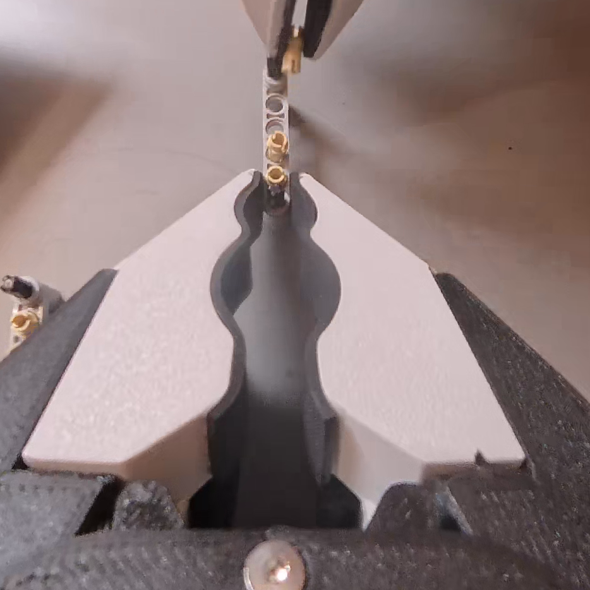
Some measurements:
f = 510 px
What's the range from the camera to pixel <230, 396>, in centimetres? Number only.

7.5

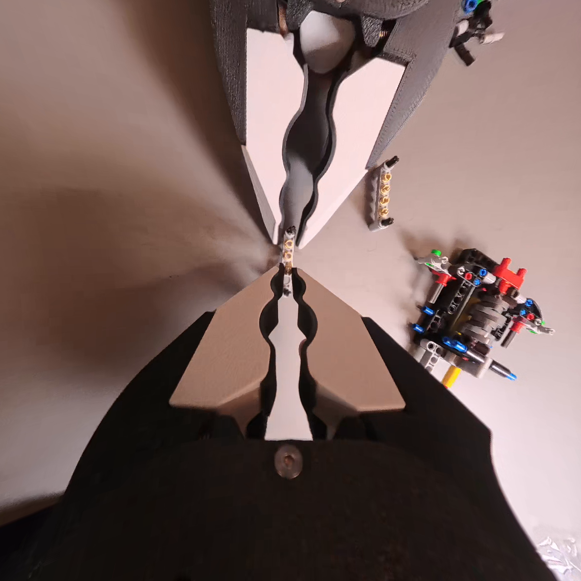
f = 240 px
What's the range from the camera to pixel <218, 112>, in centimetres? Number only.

16.4

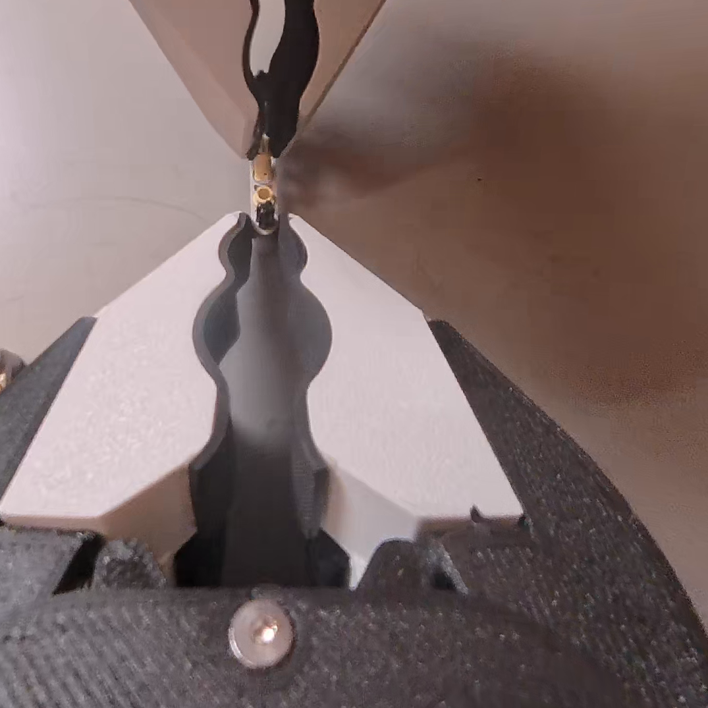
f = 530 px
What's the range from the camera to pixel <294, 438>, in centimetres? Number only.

14.7

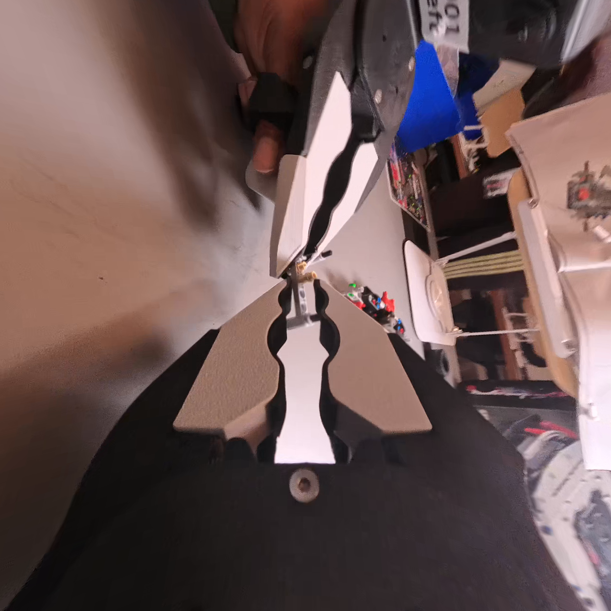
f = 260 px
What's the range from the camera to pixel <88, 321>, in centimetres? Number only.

11.0

